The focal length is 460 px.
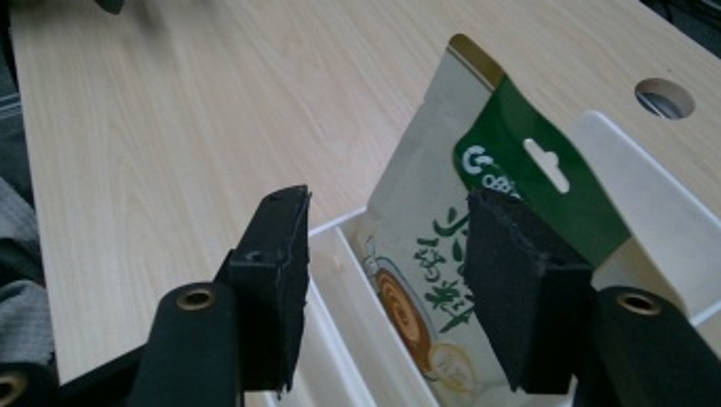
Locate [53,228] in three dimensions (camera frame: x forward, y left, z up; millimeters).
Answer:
(333, 229, -19)

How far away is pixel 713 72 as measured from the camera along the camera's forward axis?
0.433 m

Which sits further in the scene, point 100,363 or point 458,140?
point 100,363

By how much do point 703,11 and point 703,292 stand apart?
5.364 ft

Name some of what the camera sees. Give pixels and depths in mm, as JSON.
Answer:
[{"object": "packet", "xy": [414, 222], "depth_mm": 229}]

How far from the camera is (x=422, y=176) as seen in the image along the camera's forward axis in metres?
0.216

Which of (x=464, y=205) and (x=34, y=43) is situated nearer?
(x=464, y=205)

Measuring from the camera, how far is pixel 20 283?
36.4 centimetres

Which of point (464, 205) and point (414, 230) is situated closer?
point (464, 205)

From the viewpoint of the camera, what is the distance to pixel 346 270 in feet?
1.019

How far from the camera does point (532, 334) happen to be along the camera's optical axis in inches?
2.92

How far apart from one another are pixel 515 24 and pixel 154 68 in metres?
0.355

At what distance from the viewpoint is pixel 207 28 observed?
449 millimetres

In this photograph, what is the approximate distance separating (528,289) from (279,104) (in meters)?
0.352

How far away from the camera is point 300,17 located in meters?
0.456

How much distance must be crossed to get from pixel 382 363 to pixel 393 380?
0.038 feet

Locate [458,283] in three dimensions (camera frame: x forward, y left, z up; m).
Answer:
(0.213, -0.044, -0.036)

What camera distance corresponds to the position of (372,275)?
0.276 m
